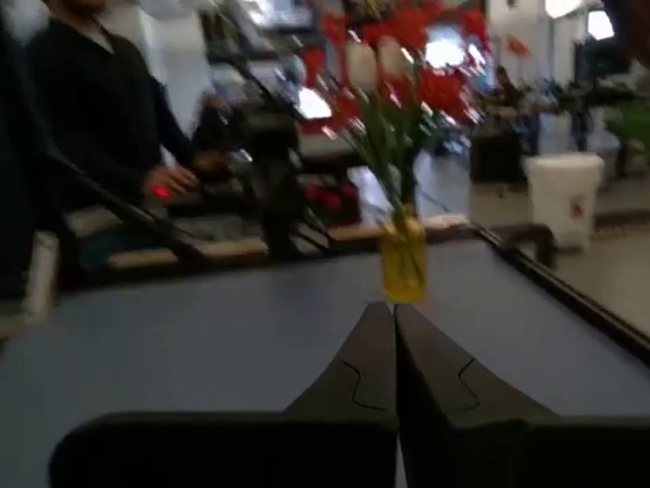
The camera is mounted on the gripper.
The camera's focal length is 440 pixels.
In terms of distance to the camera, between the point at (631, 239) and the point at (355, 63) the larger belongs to the point at (631, 239).
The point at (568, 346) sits 45.2 centimeters from the camera.
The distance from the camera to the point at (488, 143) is 482.2 centimeters.
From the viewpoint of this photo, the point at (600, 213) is 353.7 centimeters away.
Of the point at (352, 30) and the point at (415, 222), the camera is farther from the point at (415, 222).
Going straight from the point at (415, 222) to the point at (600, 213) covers 367.9 centimeters.
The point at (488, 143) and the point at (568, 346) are 480.6 centimeters apart.
